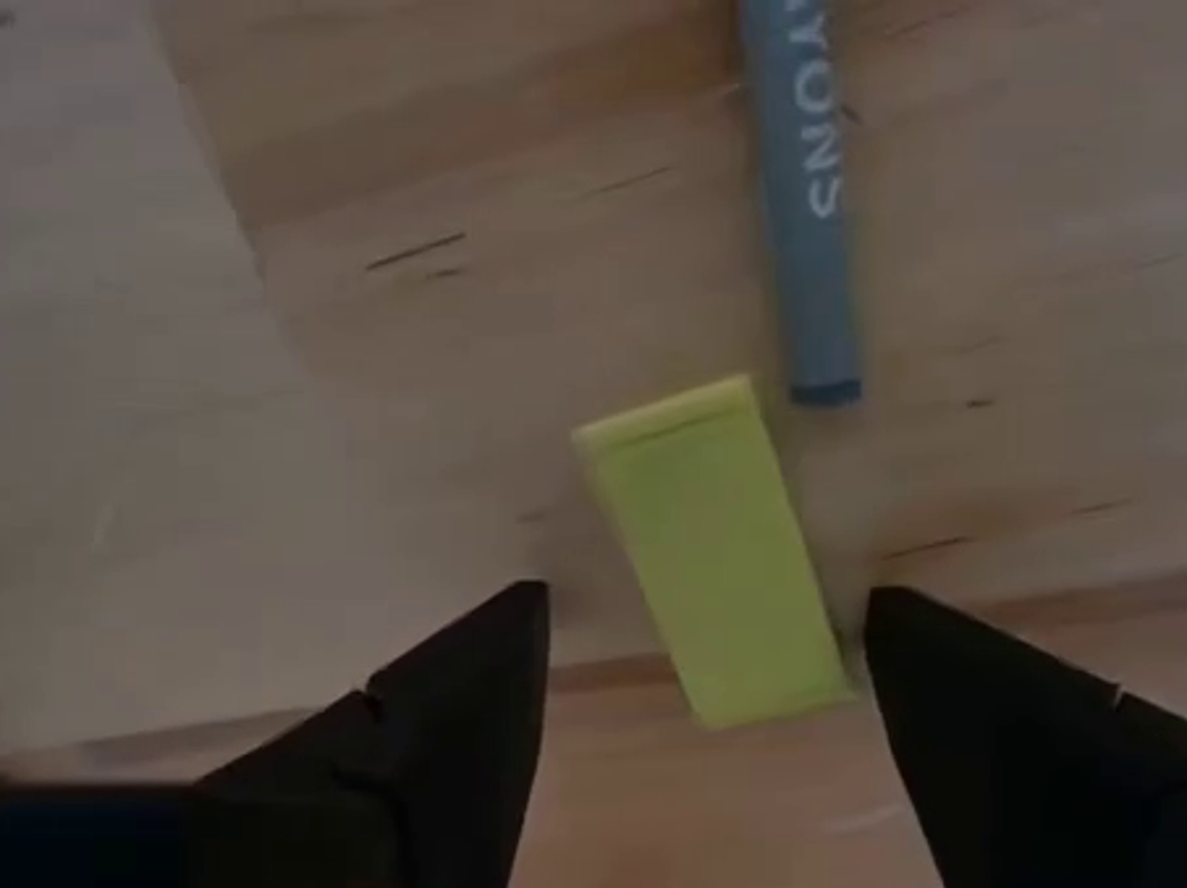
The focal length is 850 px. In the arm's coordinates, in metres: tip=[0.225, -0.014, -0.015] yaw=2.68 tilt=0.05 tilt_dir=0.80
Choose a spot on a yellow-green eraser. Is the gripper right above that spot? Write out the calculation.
Yellow-green eraser: at (714, 546)
Spot straight below the gripper: (723, 627)
Error right in the image ≈ -0.001 m
Error up in the image ≈ 0.014 m
Image right, in the arm's axes = (cos(yaw), sin(yaw)) = (cos(2.68), sin(2.68)) = (-0.895, 0.445)
Image up, in the arm's axes = (-sin(yaw), cos(yaw)) = (-0.445, -0.895)
Move = error right × image right + error up × image up = -0.001 × (-0.895, 0.445) + 0.014 × (-0.445, -0.895) = (-0.005, -0.013) m
Target = tip + move = (0.225, -0.014) + (-0.005, -0.013) = (0.220, -0.027) m
Length of the move = √((-0.005)² + (-0.013)²) = 0.014 m
Lined up (within 0.02 m)? 0.014 < 0.02, so yes
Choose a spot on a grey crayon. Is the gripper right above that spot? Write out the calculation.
Grey crayon: at (805, 195)
Spot straight below the gripper: (723, 627)
Error right in the image ≈ 0.007 m
Error up in the image ≈ 0.054 m
Image right, in the arm's axes = (cos(yaw), sin(yaw)) = (cos(2.68), sin(2.68)) = (-0.895, 0.445)
Image up, in the arm's axes = (-sin(yaw), cos(yaw)) = (-0.445, -0.895)
Move = error right × image right + error up × image up = 0.007 × (-0.895, 0.445) + 0.054 × (-0.445, -0.895) = (-0.030, -0.045) m
Target = tip + move = (0.225, -0.014) + (-0.030, -0.045) = (0.195, -0.059) m
Length of the move = √((-0.030)² + (-0.045)²) = 0.054 m
Lined up (within 0.02 m)? 0.054 ≥ 0.02, so no
